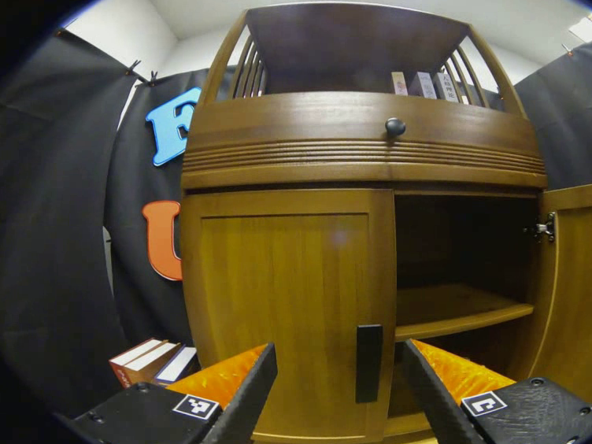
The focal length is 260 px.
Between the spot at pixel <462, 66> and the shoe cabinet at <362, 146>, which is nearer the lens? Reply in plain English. The nearer to the camera, of the shoe cabinet at <362, 146> and the spot at pixel <462, 66>, is the shoe cabinet at <362, 146>.
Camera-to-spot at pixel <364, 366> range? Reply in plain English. The spot at pixel <364, 366> appears at a camera distance of 10.4 in.
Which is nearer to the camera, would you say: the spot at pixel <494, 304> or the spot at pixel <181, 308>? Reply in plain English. The spot at pixel <494, 304> and the spot at pixel <181, 308> differ in depth, and the closer of them is the spot at pixel <494, 304>.
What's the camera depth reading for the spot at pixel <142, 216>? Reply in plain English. Relative to the camera, the spot at pixel <142, 216> sits at a depth of 32.9 in.
